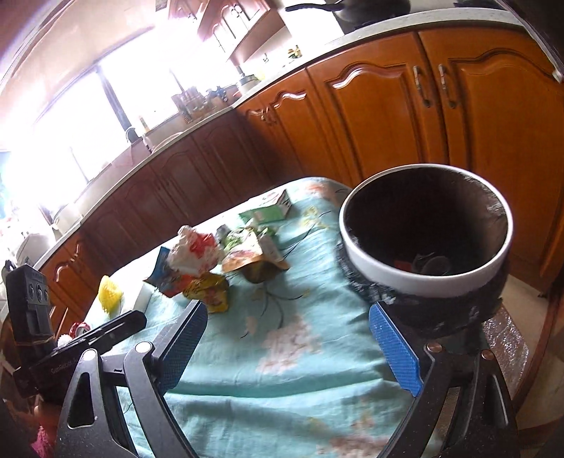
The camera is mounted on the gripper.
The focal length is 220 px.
Guess how far point [384, 101] is from the lens. Answer in millimeters.
Somewhere near 475 mm.

Guess how far point [378, 282] is from the lens. Answer in millimeters.
Somewhere near 173 mm.

Guess how far point [256, 398] is from the lens. Answer in millimeters.
Somewhere near 142 mm.

Guess how far point [288, 79] is from the lens. Answer in millimeters.
Somewhere near 696 mm.

Guess how far point [250, 301] is from the lens. Answer in millimeters.
Somewhere near 239 mm.

